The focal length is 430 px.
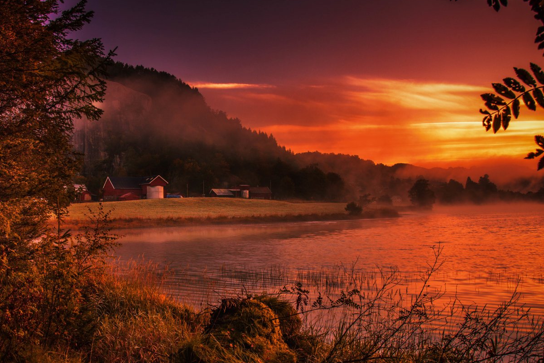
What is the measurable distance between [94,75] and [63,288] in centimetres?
380

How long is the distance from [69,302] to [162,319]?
231 centimetres

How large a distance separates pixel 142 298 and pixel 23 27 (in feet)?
19.1

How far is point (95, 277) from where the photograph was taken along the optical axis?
10.1 m

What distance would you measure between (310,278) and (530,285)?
23.8 feet

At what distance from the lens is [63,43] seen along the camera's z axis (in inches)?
310

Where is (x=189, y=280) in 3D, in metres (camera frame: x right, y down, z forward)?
(-2.97, 3.57, 14.98)

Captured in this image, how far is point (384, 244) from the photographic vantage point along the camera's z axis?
29.4 metres

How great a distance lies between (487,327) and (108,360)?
15.7 feet

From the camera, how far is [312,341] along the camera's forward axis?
5.42 meters

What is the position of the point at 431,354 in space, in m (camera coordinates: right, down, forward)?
(1.89, 2.06, 5.00)

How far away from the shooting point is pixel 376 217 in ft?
249

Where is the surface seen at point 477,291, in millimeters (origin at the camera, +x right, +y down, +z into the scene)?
(6368, 3438, 13293)

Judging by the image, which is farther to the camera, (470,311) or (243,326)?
(470,311)

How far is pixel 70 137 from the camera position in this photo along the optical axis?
827 centimetres

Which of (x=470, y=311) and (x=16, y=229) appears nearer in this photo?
(x=16, y=229)

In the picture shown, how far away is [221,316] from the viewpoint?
16.6 feet

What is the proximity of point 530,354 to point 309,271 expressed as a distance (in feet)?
41.2

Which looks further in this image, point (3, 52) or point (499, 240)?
point (499, 240)

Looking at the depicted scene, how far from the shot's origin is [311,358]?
468 centimetres

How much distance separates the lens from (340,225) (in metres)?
51.6

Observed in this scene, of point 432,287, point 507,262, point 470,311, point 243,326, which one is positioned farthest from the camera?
point 507,262

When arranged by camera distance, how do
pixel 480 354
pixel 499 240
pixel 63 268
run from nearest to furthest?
pixel 480 354 < pixel 63 268 < pixel 499 240
